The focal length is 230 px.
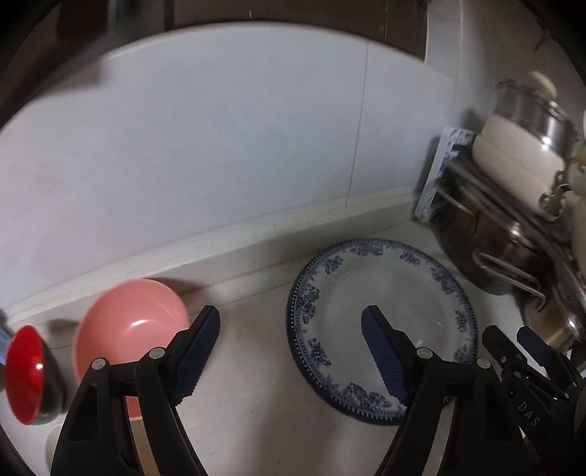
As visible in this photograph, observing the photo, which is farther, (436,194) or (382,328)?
(436,194)

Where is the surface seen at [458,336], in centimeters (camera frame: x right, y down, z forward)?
(17.8, 9.3, 17.7)

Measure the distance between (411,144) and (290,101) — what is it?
0.576 feet

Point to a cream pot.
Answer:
(513, 161)

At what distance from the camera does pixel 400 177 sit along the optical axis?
270 mm

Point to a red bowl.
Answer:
(24, 370)

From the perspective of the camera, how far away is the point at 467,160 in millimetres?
211

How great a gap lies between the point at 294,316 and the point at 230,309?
6.6 cm

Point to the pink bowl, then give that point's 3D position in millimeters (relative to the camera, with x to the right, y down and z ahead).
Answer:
[128,322], at (-153, 70, 164)

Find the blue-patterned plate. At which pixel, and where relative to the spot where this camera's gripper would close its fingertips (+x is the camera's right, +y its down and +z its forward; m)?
(396, 289), offset (0.120, 0.012, 0.102)

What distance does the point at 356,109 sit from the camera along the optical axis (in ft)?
0.583

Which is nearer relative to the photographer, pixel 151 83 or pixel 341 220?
pixel 151 83

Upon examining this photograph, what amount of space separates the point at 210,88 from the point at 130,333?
0.219 m

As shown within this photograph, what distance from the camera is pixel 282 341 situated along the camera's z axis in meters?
0.192

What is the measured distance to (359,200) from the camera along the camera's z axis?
26.4 centimetres

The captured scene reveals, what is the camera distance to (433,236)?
300mm

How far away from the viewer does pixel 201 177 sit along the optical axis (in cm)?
16.7

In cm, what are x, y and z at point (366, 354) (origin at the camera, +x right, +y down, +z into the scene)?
(7.0, 9.7, 18.1)

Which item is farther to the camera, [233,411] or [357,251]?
[357,251]

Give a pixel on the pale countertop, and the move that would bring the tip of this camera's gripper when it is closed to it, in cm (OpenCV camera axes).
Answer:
(256, 414), offset (-2.7, 9.7, 1.3)

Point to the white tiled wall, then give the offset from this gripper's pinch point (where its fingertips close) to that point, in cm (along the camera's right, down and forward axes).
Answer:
(220, 147), offset (-5.4, -11.4, 2.6)

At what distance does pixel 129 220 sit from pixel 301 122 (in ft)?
0.557

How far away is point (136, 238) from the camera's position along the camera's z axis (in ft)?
0.562
